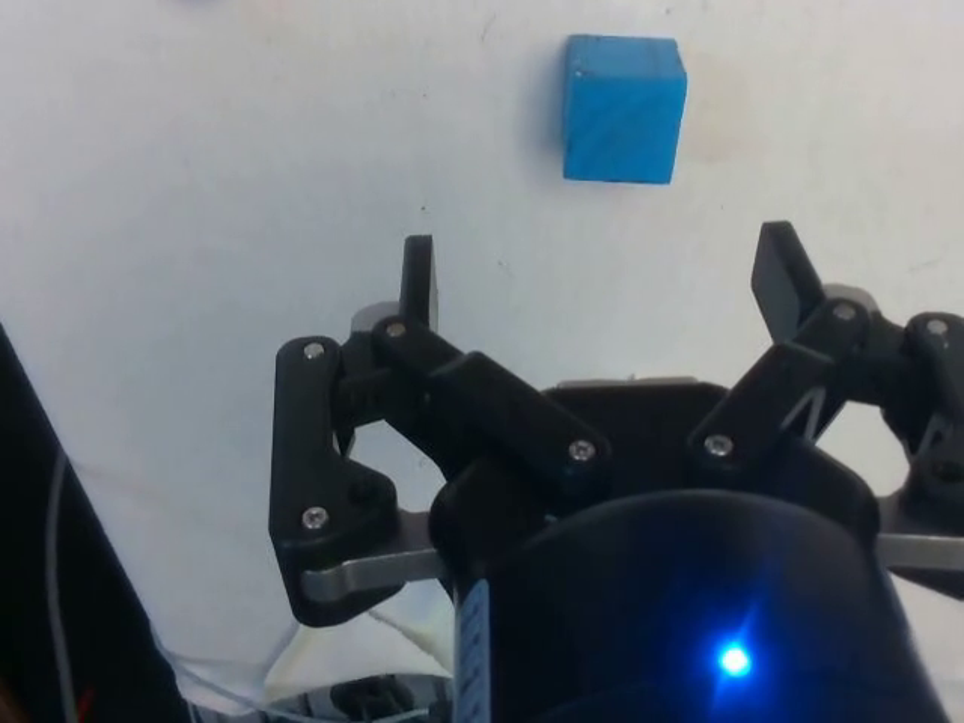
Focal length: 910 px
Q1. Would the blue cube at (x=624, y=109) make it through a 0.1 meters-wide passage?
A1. yes

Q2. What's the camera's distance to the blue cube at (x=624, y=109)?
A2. 39 centimeters

